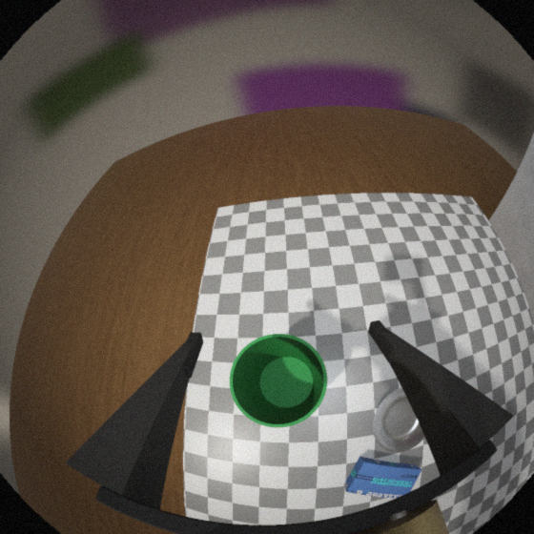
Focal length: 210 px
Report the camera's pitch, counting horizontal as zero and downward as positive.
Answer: Around 56°.
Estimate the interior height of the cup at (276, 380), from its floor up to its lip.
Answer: Around 8.0 centimetres.
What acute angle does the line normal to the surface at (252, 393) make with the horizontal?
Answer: Around 5°.
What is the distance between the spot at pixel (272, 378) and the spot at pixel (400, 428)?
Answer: Around 17.0 centimetres.
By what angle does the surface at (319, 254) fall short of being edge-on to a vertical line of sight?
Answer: Around 90°.
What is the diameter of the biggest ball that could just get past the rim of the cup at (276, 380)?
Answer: Around 7.3 centimetres.
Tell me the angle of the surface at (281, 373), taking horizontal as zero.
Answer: Around 0°.
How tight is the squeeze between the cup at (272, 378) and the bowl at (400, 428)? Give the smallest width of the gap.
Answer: Around 7.3 centimetres.
